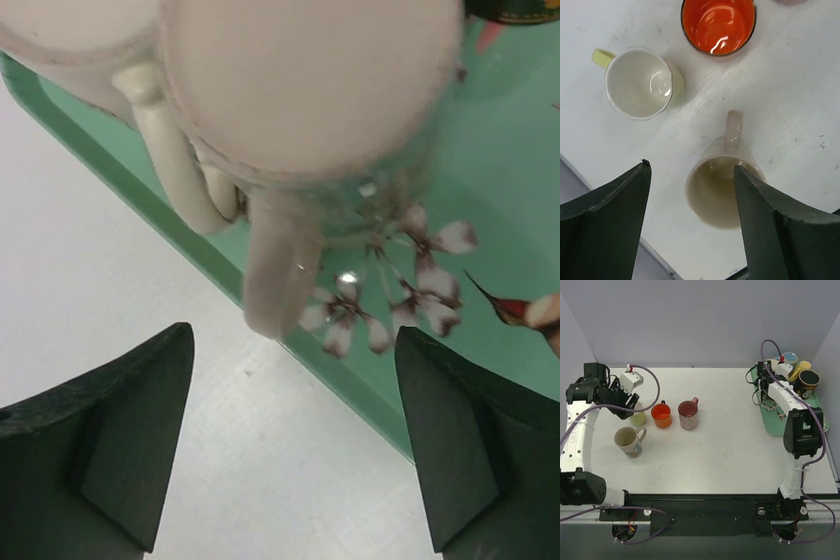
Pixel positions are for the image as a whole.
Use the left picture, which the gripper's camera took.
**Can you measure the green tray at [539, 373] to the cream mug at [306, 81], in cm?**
19.8 cm

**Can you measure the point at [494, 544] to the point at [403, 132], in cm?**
8.4 cm

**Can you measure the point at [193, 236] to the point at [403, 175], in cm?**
15.2 cm

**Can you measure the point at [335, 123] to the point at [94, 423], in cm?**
7.9 cm

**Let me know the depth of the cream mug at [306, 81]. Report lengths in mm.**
104 mm

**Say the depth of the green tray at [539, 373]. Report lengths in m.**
0.226 m

